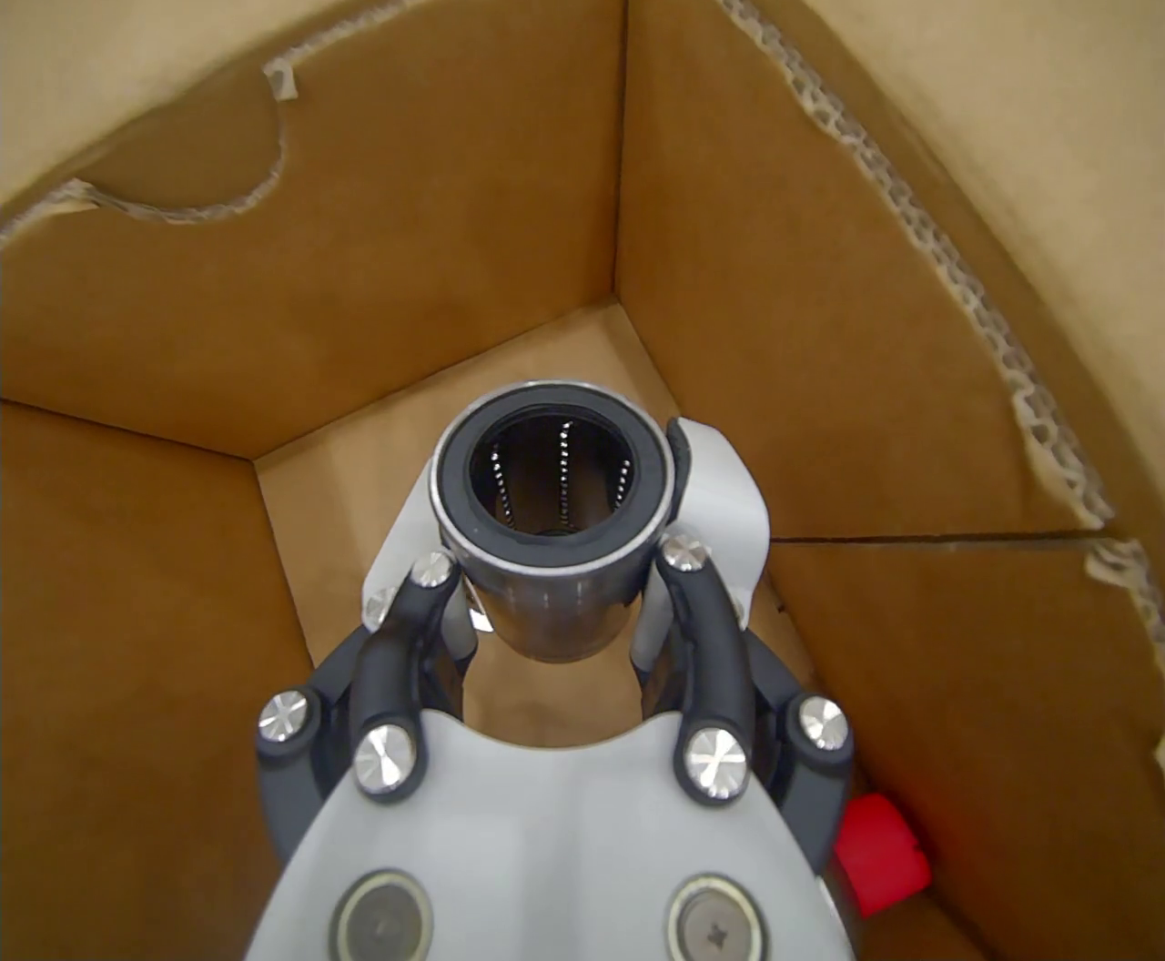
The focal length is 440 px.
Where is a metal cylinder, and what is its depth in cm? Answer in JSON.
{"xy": [552, 481], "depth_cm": 12.2}
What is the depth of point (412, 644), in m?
0.074
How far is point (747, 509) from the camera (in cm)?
9.3
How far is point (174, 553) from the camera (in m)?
0.169
